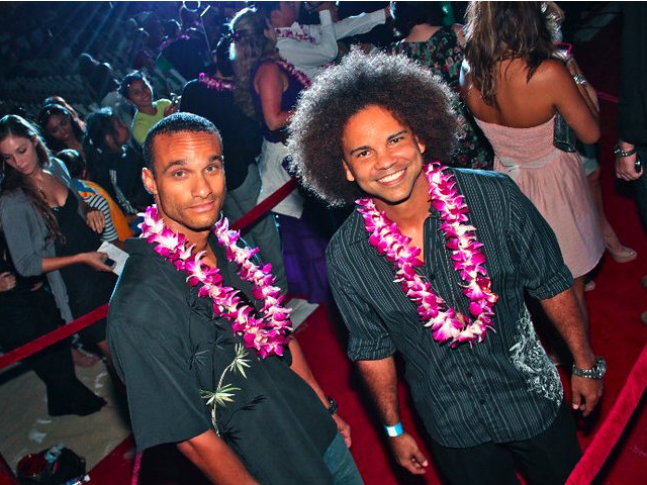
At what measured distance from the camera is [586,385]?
2.10 metres

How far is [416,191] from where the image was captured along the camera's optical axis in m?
1.97

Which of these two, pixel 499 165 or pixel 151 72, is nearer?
pixel 499 165

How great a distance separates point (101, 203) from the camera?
392 cm

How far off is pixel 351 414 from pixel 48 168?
244 cm

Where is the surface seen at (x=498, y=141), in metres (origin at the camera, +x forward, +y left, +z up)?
(2.77, -0.82, 0.47)

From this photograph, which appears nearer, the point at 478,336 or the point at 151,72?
the point at 478,336

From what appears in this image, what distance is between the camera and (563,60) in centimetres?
252

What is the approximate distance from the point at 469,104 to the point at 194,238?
4.86 feet

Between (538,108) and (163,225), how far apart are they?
163cm

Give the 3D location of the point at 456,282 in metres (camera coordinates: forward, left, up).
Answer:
(1.95, -0.44, -0.13)

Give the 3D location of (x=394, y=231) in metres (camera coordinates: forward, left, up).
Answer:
(1.98, -0.24, 0.04)

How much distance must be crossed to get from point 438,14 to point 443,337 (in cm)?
209

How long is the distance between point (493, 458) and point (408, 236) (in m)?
0.84

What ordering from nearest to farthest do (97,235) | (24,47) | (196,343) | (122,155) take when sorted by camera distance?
(196,343) → (97,235) → (122,155) → (24,47)

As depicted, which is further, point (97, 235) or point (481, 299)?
point (97, 235)

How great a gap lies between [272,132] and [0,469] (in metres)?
2.58

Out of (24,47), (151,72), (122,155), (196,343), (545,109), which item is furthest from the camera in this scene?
(24,47)

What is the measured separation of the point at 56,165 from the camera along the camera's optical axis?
3.81m

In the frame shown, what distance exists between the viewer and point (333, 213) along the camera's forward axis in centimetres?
438

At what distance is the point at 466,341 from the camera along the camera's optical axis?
192cm

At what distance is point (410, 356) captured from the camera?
6.80 feet

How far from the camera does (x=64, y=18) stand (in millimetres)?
14050
